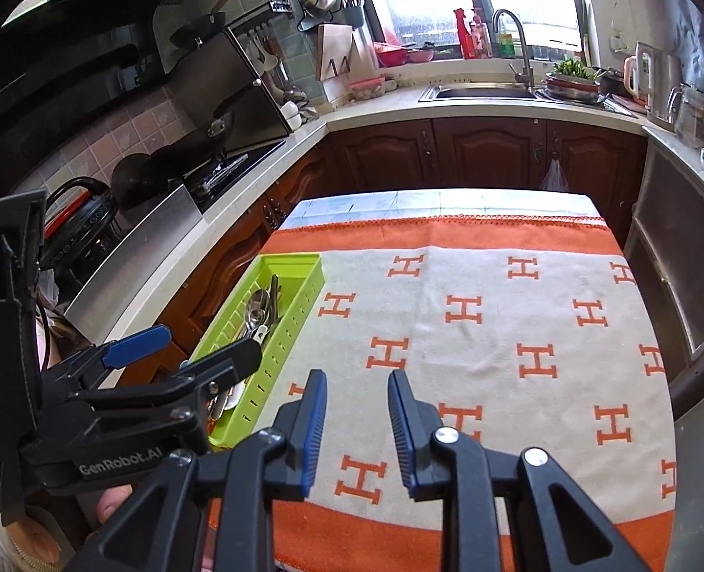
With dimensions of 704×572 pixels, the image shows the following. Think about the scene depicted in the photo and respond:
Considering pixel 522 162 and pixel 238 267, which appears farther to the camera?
pixel 522 162

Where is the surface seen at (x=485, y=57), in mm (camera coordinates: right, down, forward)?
(586, -1030, 949)

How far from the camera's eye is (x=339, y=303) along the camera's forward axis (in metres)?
0.42

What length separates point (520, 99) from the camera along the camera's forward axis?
0.70 metres

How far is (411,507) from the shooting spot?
8.28 inches

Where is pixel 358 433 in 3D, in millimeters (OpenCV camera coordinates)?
(7, 150, 280)

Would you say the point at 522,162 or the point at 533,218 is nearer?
the point at 533,218

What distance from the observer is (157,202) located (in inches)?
20.17

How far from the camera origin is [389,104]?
88.7 cm

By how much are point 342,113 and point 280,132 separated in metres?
0.24

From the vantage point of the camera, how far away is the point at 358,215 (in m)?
0.59

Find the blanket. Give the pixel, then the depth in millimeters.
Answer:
(502, 354), 295 millimeters

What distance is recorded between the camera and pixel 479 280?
0.38 m

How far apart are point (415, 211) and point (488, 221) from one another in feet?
0.46

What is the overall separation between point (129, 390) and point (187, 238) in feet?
1.72

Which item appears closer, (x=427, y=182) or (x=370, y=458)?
(x=370, y=458)

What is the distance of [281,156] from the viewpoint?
0.72 meters

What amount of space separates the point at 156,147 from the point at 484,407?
1228 mm
